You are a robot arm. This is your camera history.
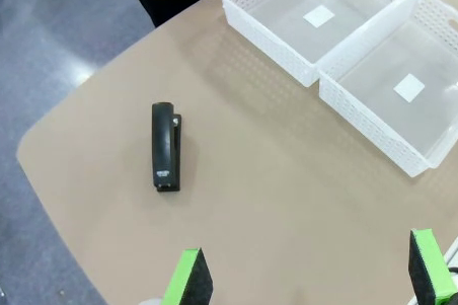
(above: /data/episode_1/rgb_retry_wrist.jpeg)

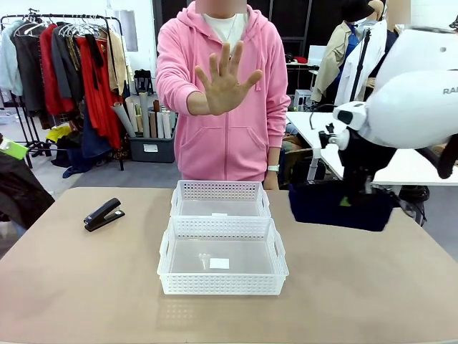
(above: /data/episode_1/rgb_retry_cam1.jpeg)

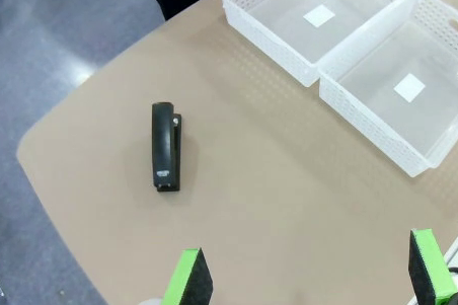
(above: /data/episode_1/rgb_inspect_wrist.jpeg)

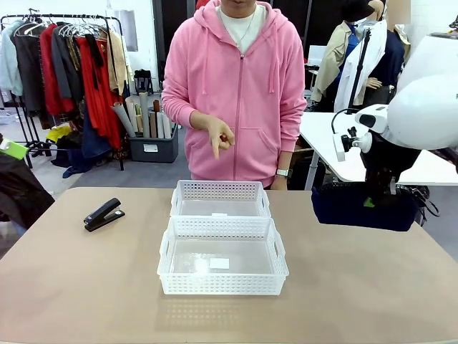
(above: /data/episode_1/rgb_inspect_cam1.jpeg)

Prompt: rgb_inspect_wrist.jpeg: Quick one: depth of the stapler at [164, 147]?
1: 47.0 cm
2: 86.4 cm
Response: 1: 47.0 cm

